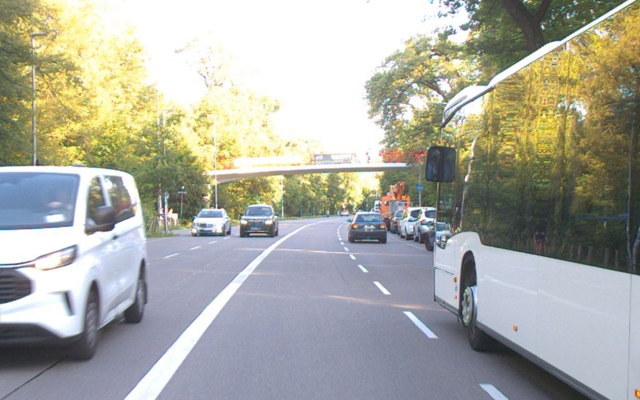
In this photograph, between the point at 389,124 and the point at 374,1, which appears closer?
the point at 374,1

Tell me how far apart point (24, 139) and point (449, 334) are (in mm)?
28691

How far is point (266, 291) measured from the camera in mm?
17330

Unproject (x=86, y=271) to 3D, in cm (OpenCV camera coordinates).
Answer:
(-242, 70, 957)

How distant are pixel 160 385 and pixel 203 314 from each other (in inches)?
209

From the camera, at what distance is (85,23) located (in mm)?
44913

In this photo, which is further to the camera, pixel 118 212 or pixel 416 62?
pixel 416 62

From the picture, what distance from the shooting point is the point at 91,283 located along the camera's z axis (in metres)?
9.63

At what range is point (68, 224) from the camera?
10059 mm

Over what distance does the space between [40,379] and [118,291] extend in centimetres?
261

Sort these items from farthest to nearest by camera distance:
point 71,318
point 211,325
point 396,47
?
1. point 396,47
2. point 211,325
3. point 71,318

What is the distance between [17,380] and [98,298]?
175 cm

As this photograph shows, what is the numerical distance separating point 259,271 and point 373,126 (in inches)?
2243

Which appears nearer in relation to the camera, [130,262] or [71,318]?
[71,318]

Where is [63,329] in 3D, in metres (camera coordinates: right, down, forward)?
(-2.61, 1.25, 9.39)

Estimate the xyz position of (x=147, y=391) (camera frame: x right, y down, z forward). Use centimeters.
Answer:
(-146, 155, 780)

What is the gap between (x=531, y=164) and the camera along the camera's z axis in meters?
10.7

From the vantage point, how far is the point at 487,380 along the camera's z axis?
8.69m

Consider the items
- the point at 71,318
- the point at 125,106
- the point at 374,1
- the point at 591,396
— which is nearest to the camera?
the point at 591,396

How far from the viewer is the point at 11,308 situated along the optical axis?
367 inches

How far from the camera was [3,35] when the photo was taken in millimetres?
32498

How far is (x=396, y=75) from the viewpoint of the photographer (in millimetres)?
72686

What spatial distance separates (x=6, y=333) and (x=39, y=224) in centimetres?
126
